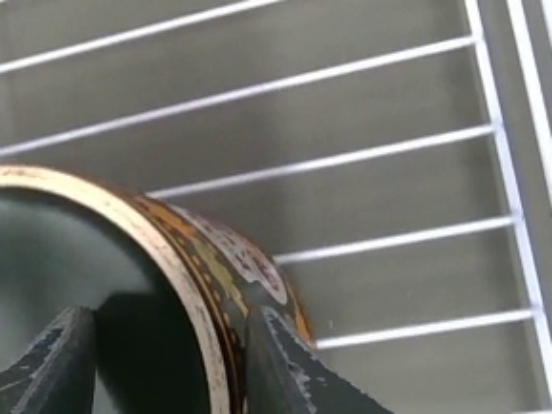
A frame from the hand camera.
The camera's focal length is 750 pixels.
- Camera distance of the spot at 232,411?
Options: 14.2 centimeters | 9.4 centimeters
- 14.2 centimeters
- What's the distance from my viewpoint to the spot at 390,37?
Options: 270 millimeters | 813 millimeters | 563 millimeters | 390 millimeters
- 270 millimeters
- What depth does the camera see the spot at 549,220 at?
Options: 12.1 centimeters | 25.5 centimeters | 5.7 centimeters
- 25.5 centimeters
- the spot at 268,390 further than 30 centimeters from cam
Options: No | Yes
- No
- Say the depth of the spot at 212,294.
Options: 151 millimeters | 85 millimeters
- 151 millimeters
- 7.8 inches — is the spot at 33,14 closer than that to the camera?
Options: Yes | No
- No
